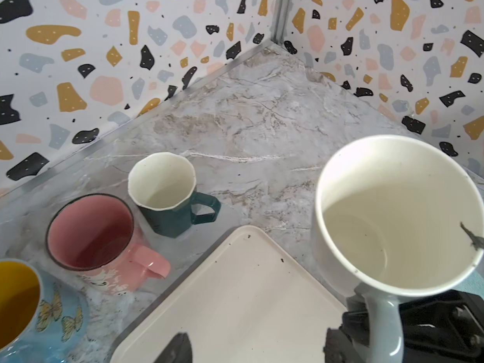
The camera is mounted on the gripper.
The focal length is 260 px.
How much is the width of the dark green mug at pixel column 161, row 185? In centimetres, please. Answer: Best guess: 7.7 cm.
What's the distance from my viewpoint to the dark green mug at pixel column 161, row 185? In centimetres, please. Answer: 37.7 cm or so.
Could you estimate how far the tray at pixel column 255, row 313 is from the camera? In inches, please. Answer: I'd estimate 14.8 in.
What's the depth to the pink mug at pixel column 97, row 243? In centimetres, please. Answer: Looks like 35.4 cm.
